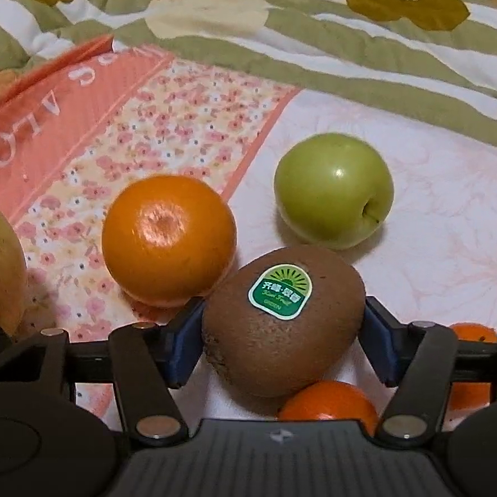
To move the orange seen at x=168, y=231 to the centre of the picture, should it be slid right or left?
right
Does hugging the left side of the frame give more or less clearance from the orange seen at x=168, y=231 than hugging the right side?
less
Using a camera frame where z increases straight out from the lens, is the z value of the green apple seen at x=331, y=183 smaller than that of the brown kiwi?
no
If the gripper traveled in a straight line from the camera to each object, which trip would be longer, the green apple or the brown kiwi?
the green apple
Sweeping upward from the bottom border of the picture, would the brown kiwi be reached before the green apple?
yes
